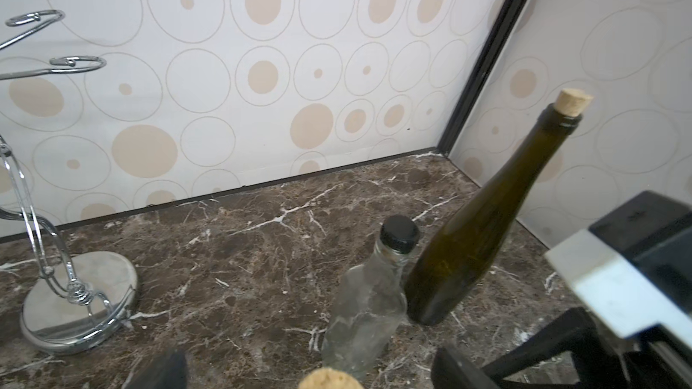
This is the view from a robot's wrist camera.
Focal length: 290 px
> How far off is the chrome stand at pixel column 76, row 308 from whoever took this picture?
It's roughly 39.7 centimeters from the lens.
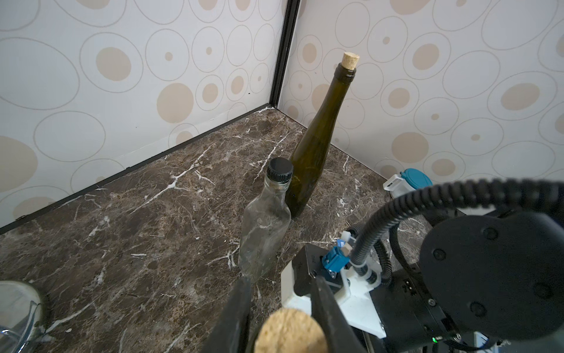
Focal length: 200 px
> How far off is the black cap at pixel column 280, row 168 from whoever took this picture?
It's roughly 20.8 centimeters from the lens.
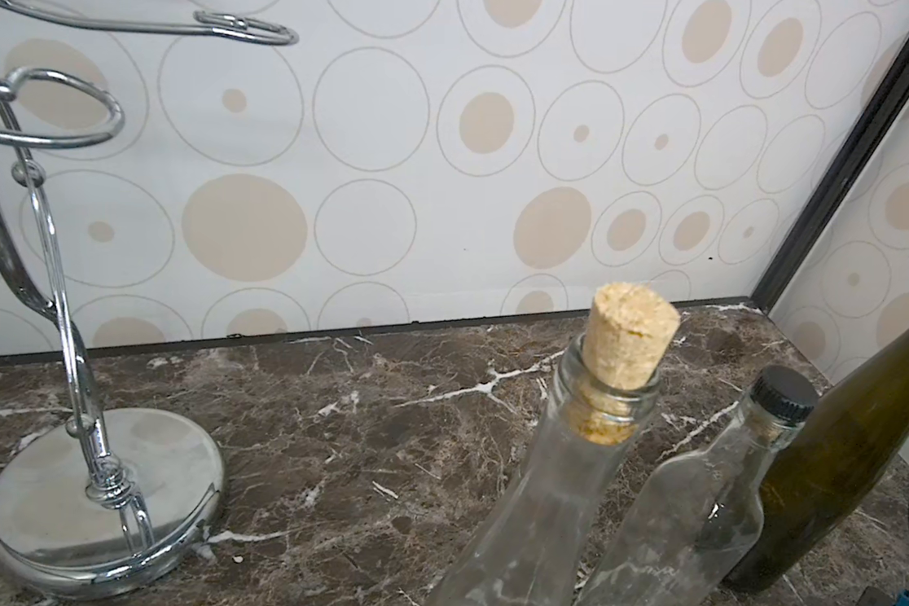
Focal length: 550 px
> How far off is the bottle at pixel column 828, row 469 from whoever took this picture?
It's roughly 39.9 centimeters from the lens.
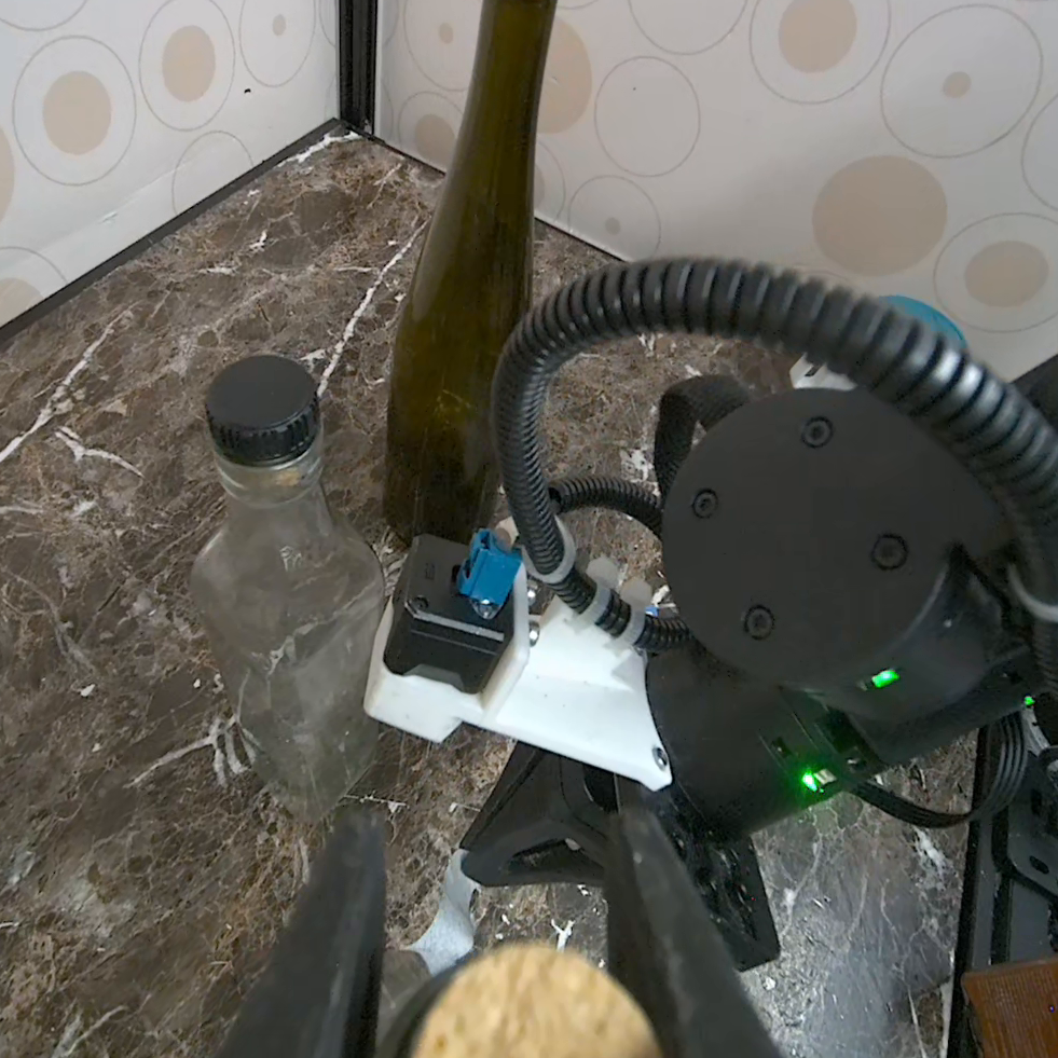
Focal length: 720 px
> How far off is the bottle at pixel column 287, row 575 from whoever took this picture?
It's roughly 22.9 centimeters from the lens.
